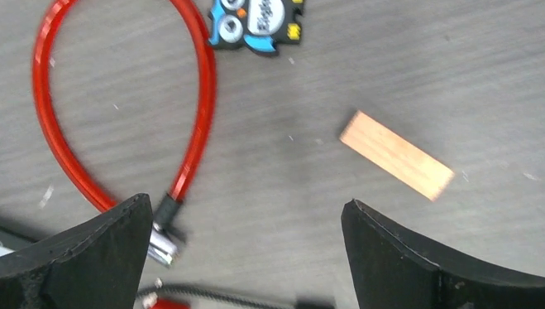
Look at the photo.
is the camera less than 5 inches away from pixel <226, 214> No.
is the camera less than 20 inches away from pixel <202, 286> Yes.
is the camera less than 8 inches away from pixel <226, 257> No.
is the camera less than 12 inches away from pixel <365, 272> Yes.
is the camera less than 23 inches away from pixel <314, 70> Yes.
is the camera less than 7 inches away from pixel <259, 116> No.
